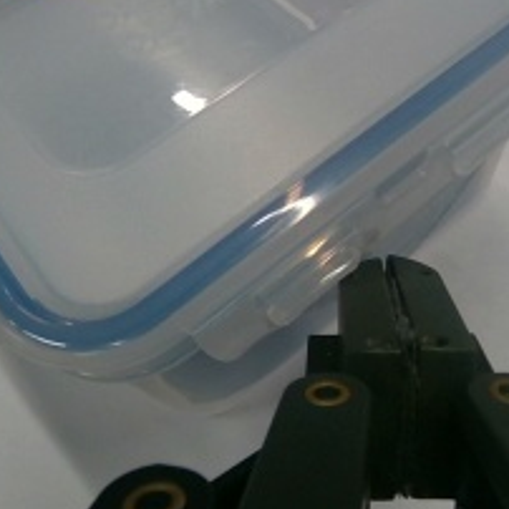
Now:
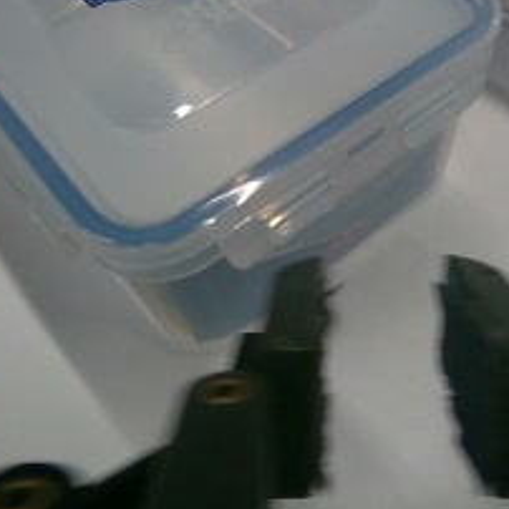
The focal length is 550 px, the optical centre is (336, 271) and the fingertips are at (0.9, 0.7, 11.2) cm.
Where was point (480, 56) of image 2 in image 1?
out of view
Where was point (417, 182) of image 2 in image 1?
[461, 199]
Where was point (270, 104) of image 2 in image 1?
[280, 115]
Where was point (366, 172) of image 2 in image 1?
[400, 216]
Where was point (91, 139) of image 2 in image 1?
[25, 185]
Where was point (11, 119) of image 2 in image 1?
out of view
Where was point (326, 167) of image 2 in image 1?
[347, 215]
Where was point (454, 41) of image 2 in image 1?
out of view
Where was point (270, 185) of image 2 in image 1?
[269, 248]
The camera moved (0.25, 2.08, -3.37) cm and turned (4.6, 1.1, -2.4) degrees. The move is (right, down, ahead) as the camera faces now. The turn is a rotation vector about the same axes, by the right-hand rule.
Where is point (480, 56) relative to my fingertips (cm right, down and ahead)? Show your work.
Same point in image 1: out of view, so can't triangulate
Depth by eye ≈ 13.7 cm
Right of the camera = (x − centre x) × depth ÷ focal length = (480 − 336) × 13.7 ÷ 550 = 3.6 cm
Down from the camera = (y − centre y) × depth ÷ focal length = (56 − 271) × 13.7 ÷ 550 = -5.4 cm
From the fingertips = (right, down, depth) − fingertips = (3.6, -5.4, 13.7) − (0.9, 0.7, 11.2) = (2.7, -6.1, 2.5) cm
Would the fingertips close on that exact spot? no
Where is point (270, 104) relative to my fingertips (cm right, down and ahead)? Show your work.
Same point in image 1: (280, 115)
Lens distortion: small
Without the rotation = (280, 115) rotated by (-4.6, -1.1, 2.4) degrees = (276, 159)
Parallax in y = 159 − 104 = 55 px
Pixels from centre = 159 − 271 = -112 px
Depth = (focal length × move down − pixels from centre × move ahead) ÷ parallax = (550 × 2.08 − (-112) × (-3.37)) ÷ 55 = (1144 − 377.44) ÷ 55 = 766.56 ÷ 55 = 13.9 cm
Right of the camera = (x − centre x) × depth ÷ focal length = (270 − 336) × 13.9 ÷ 550 = -1.7 cm
Down from the camera = (y − centre y) × depth ÷ focal length = (104 − 271) × 13.9 ÷ 550 = -4.2 cm
From the fingertips = (right, down, depth) − fingertips = (-1.7, -4.2, 13.9) − (0.9, 0.7, 11.2) = (-2.6, -4.9, 2.7) cm
Would the fingertips close on that exact spot? no
